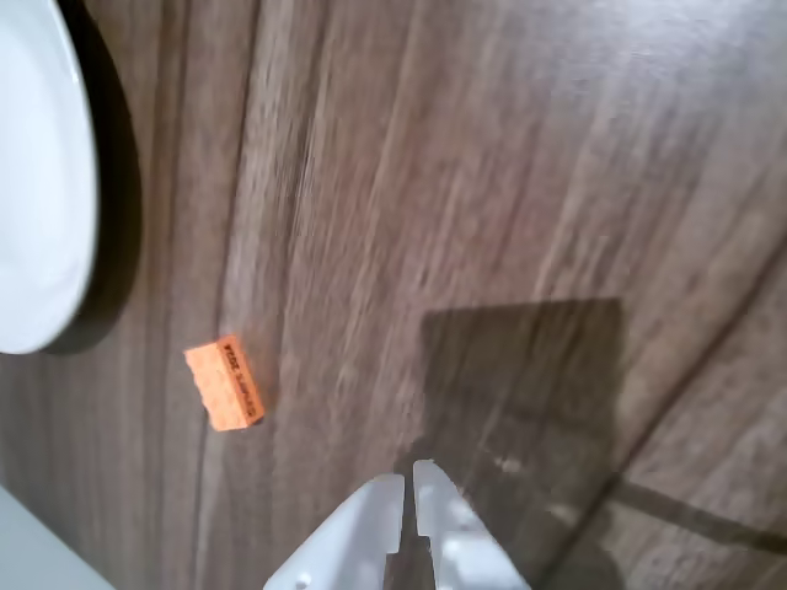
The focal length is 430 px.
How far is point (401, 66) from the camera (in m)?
0.12
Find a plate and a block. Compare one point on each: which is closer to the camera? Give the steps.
Plate: pixel (37, 184), depth ≈ 19.7 cm
Block: pixel (224, 382), depth ≈ 16.4 cm
Depths: 16.4 < 19.7
Closer to the camera: block
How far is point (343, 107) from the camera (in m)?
0.13
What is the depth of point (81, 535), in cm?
27.7
